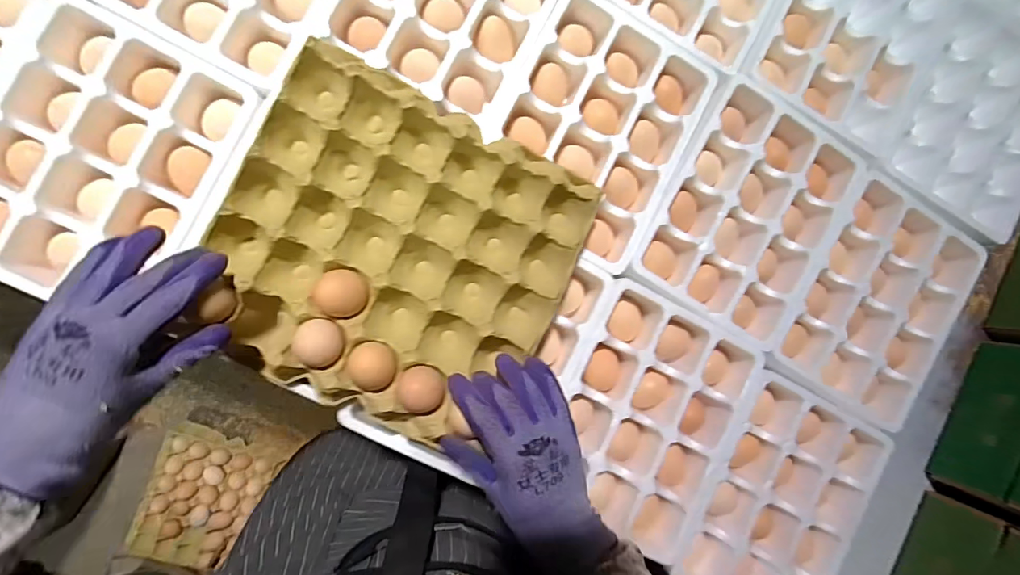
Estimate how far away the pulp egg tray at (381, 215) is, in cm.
40.9
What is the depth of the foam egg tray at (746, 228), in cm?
50.7
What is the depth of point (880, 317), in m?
0.503
